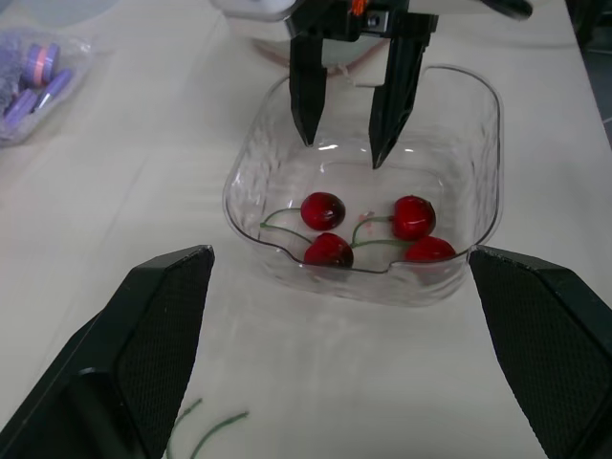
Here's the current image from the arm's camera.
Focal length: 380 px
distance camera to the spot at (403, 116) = 22 cm.
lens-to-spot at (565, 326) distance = 6 cm.
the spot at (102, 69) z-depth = 46 cm.
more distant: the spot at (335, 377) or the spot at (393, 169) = The spot at (393, 169).
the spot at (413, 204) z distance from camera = 25 cm.
